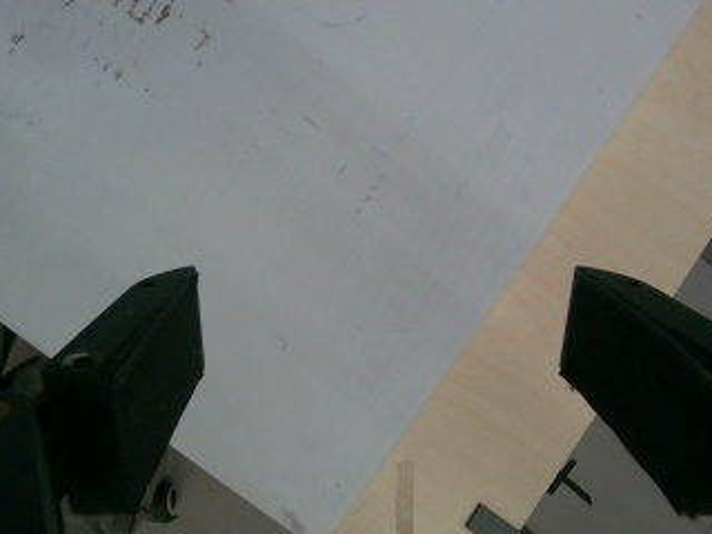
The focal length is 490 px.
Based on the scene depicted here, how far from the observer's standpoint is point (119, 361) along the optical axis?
0.067 metres

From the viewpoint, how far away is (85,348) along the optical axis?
0.222 ft

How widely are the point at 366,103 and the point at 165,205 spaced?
15.9cm

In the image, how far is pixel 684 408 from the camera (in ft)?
0.235

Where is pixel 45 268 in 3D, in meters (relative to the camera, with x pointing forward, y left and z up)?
(0.324, 0.214, -0.001)

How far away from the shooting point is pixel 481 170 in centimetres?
35.3

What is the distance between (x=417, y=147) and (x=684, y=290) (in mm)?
996

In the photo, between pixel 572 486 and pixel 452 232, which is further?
pixel 572 486

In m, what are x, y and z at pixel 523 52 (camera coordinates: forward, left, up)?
(0.361, -0.124, 0.159)

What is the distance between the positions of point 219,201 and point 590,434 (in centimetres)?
104.8

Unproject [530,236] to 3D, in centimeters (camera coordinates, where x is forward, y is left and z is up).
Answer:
(35.4, -12.6, 2.2)

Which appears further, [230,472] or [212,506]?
[212,506]

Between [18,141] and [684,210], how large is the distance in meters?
0.497

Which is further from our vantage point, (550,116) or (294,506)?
(550,116)

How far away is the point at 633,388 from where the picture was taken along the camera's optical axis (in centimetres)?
8.3

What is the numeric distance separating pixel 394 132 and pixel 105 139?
204mm

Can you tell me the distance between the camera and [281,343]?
0.335 metres

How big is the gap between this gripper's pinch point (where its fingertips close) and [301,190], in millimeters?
240

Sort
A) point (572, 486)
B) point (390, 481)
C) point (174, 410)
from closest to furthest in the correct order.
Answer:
point (174, 410)
point (390, 481)
point (572, 486)

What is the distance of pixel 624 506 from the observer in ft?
3.560

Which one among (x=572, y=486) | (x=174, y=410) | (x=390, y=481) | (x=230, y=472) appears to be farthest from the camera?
(x=572, y=486)

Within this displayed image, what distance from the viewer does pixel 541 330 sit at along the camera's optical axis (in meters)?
0.369

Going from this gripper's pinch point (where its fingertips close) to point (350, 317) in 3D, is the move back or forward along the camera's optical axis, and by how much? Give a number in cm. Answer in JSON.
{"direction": "forward", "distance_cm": 22.7}

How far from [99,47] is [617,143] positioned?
1.288ft

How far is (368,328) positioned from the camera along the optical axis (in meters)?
0.341

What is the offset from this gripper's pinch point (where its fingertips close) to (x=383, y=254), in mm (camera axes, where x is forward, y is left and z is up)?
(231, -15, 15)

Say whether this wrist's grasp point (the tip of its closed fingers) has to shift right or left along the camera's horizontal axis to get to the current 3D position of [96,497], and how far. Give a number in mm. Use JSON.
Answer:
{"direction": "left", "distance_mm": 42}
